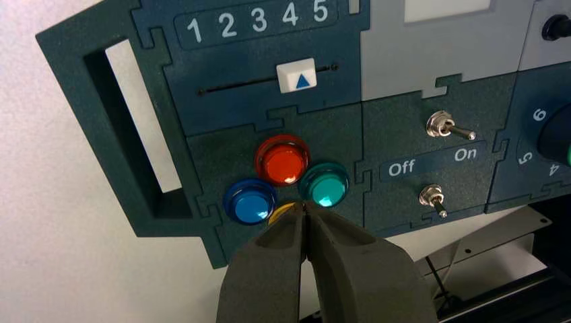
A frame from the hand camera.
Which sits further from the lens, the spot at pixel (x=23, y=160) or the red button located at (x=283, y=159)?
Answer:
the spot at pixel (x=23, y=160)
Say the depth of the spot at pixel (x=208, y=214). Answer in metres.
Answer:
0.179 metres
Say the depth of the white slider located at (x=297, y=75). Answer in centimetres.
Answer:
13.5 centimetres
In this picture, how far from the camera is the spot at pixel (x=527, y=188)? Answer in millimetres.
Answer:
218 millimetres
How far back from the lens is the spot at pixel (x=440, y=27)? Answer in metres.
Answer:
0.152 metres
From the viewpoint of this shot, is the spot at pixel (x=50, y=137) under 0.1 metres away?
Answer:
no
